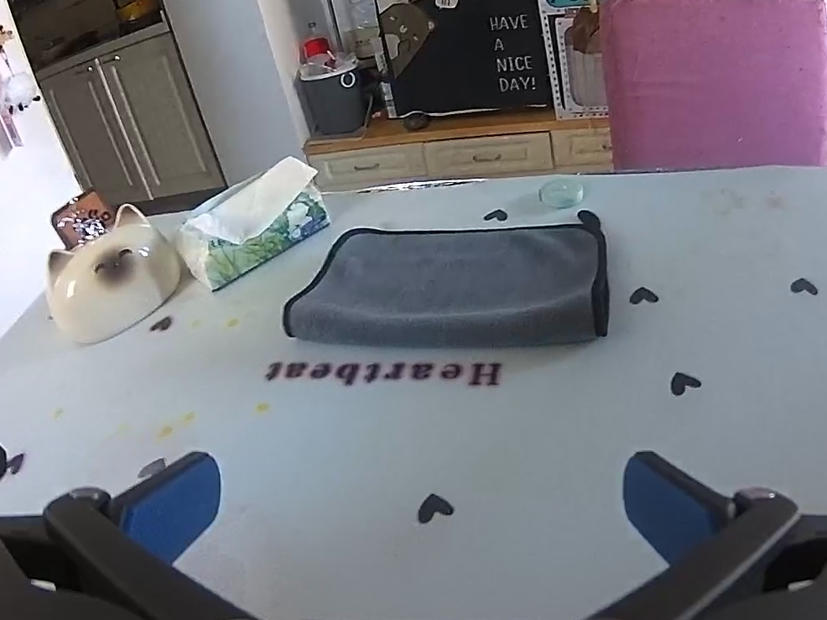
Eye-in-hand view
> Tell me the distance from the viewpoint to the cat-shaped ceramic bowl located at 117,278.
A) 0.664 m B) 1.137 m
A) 0.664 m
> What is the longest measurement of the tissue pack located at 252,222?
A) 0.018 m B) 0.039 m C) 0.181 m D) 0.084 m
C) 0.181 m
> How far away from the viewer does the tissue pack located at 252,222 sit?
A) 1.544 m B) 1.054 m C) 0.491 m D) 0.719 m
D) 0.719 m
